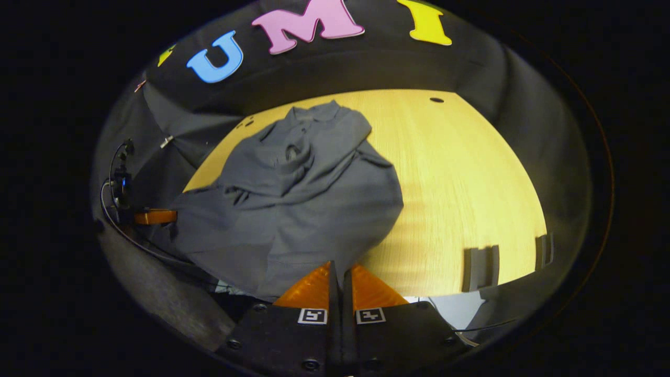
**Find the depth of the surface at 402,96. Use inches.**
19.9 inches

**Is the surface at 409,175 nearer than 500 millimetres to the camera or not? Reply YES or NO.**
YES

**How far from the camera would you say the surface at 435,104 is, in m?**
0.431 metres

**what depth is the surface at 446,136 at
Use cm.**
32.7 centimetres

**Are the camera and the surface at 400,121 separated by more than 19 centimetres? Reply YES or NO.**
YES

